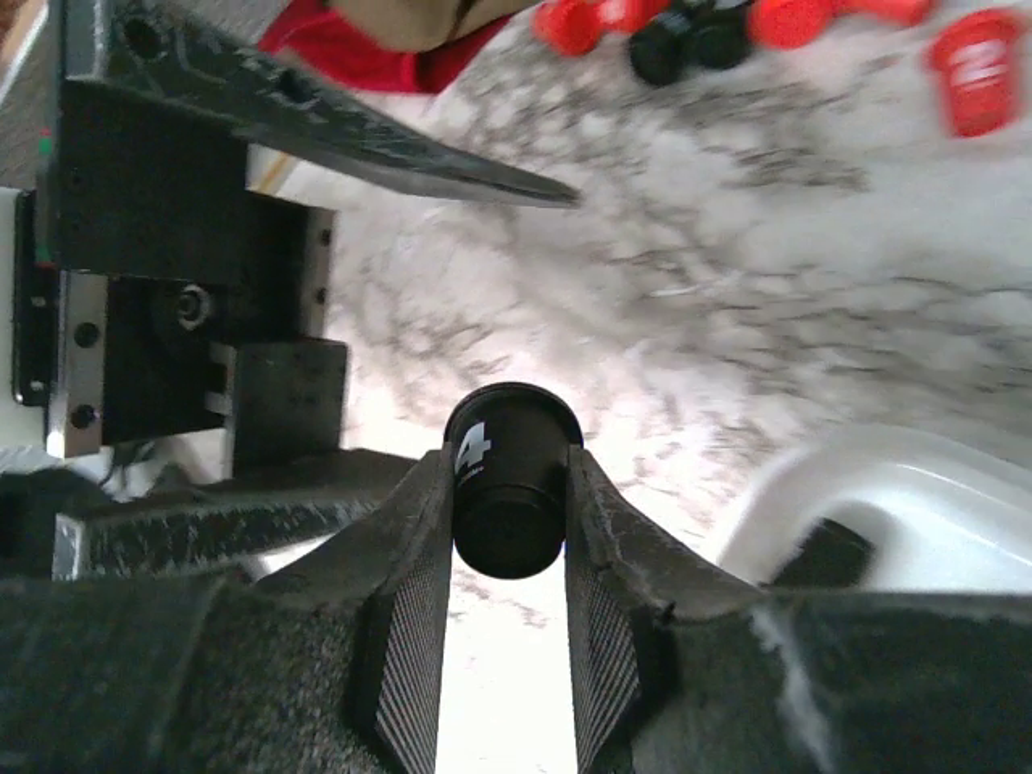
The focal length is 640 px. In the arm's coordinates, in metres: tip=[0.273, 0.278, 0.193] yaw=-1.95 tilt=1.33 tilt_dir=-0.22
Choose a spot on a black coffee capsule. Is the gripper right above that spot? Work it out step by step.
Black coffee capsule: at (510, 434)
Where the gripper would land: (495, 467)
Gap right in the image ≈ 0.005 m
Gap up in the image ≈ 0.005 m
Image right, in the arm's axes = (cos(yaw), sin(yaw)) = (cos(-1.95), sin(-1.95)) = (-0.370, -0.929)
Image up, in the arm's axes = (-sin(yaw), cos(yaw)) = (0.929, -0.370)
Move = gap right * image right + gap up * image up = 0.005 * (-0.370, -0.929) + 0.005 * (0.929, -0.370) = (0.003, -0.006) m
Goal = tip + move = (0.273, 0.278) + (0.003, -0.006) = (0.276, 0.272) m
Distance to move = sqrt(0.003^2 + (-0.006)^2) = 0.007 m
Lined up (within 0.02 m)? 0.007 < 0.02, so yes
